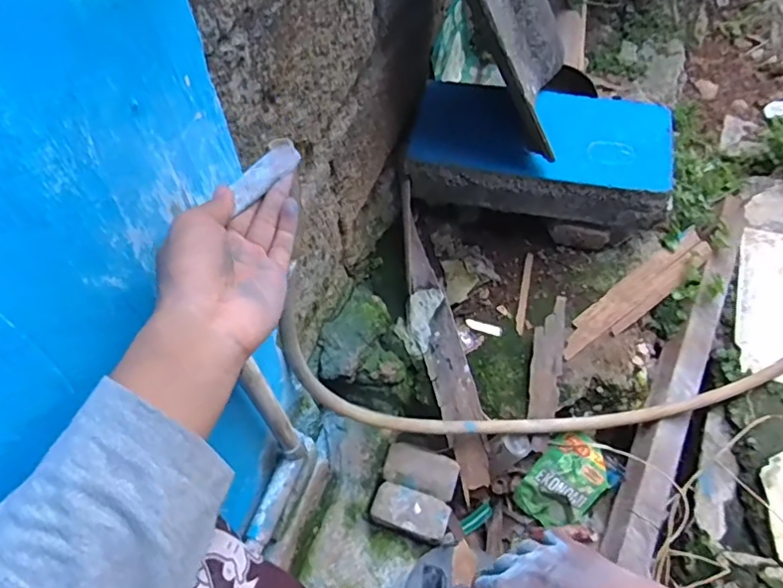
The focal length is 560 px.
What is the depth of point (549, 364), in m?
0.83
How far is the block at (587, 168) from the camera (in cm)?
89.6
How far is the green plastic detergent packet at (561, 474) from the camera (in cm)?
82.1
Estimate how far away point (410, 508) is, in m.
0.76
